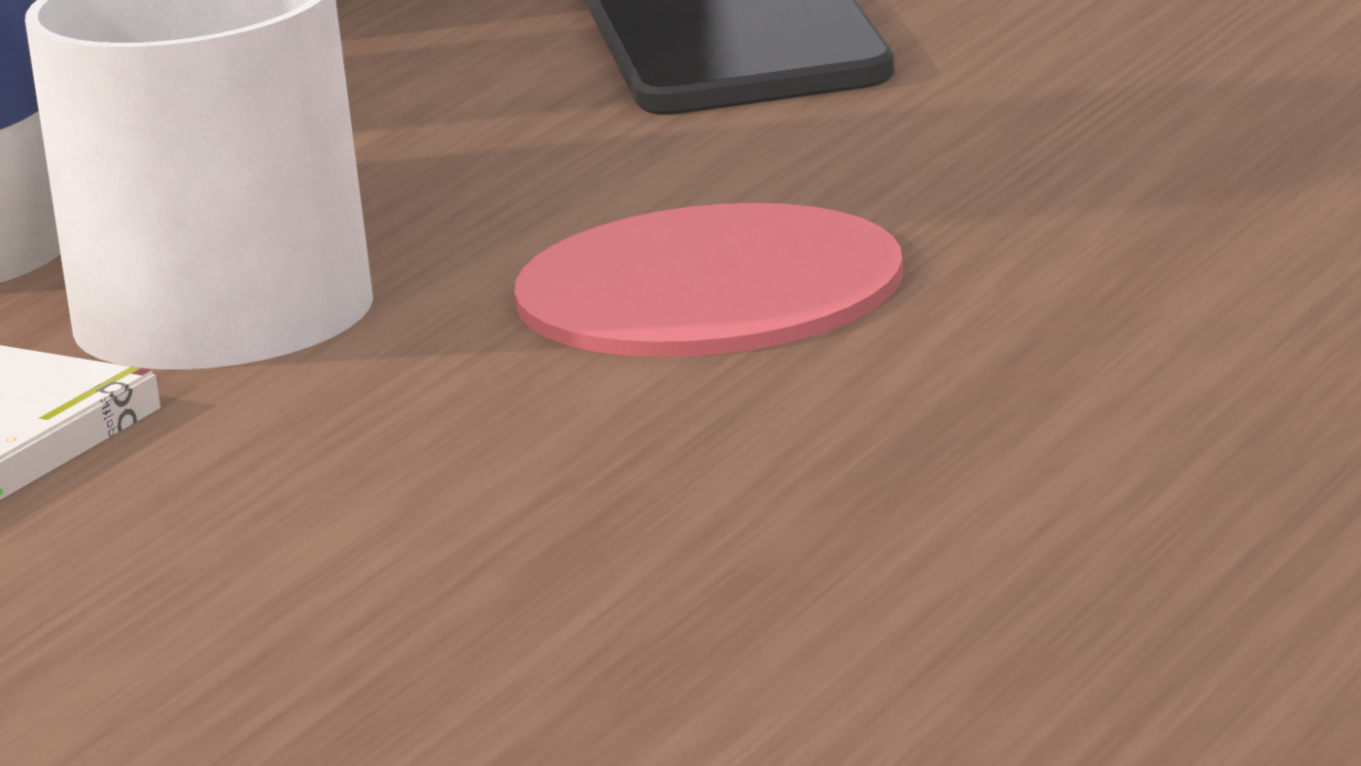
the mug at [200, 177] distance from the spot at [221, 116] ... 16 millimetres
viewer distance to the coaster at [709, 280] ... 1125 millimetres
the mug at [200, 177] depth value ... 1094 millimetres
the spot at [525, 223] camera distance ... 1190 millimetres
